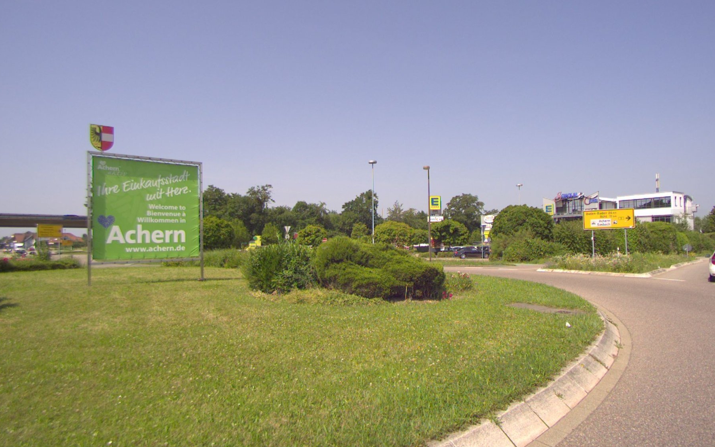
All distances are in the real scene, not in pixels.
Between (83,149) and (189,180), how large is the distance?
2.50m

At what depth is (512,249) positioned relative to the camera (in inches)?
1401

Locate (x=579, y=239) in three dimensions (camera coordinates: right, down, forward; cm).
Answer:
(2079, 142, 3611)

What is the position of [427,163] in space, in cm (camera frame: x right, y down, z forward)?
(634, -522, 3515)

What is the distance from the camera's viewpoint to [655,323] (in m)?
6.94

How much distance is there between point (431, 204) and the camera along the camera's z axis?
184 feet

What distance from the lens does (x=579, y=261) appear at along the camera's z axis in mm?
23062

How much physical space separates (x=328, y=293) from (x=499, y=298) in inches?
151

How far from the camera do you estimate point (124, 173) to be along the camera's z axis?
10.4 m

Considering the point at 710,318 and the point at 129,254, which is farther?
the point at 129,254

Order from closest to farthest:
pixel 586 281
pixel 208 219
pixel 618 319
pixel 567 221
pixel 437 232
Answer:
pixel 618 319
pixel 586 281
pixel 567 221
pixel 208 219
pixel 437 232

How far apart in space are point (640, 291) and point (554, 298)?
5042 mm

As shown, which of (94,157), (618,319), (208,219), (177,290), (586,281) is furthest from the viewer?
(208,219)

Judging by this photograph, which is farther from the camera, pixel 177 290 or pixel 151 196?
pixel 151 196

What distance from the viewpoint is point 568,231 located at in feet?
118

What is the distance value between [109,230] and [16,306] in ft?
12.4

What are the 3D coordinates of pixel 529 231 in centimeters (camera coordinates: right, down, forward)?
(1672, 77, 3757)

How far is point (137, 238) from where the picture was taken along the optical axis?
1048cm

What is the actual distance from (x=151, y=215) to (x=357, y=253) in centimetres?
585

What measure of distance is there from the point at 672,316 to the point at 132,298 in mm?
10774

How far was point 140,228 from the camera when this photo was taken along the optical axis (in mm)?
10545

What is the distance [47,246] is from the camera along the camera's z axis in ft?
60.3
